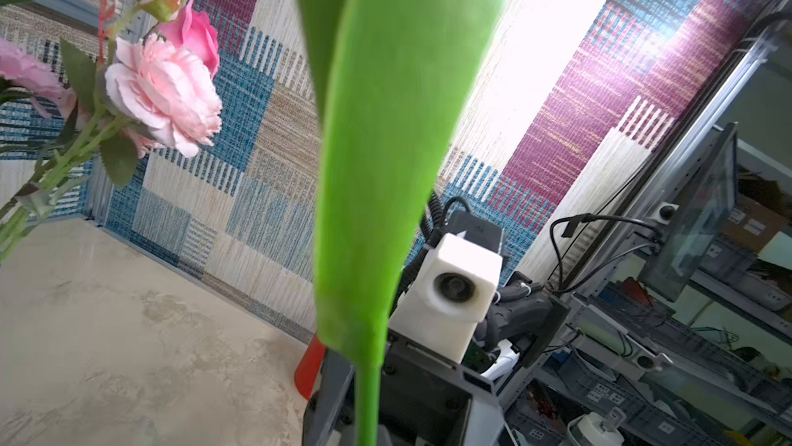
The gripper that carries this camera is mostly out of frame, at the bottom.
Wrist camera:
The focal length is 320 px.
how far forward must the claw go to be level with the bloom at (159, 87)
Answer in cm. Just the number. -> 17.7
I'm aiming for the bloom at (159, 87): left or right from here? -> left
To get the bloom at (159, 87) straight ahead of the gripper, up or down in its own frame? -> up
